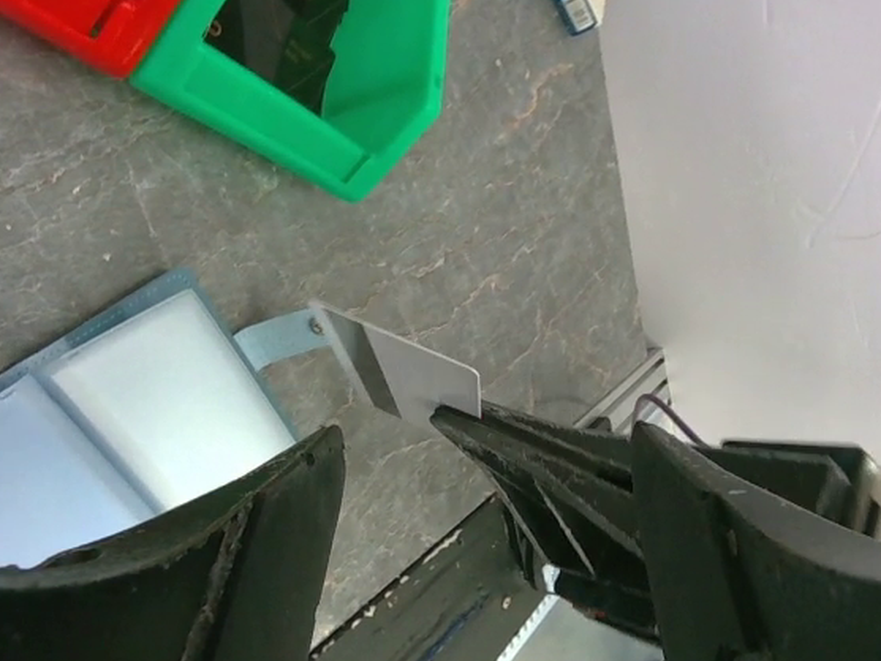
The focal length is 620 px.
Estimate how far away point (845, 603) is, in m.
0.059
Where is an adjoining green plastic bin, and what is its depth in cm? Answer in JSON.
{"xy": [386, 78], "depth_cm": 32.0}
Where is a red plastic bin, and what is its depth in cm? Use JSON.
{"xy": [102, 19], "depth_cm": 21.5}
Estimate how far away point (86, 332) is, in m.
0.238
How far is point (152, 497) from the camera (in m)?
0.253
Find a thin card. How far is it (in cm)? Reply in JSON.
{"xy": [400, 375], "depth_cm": 21.2}
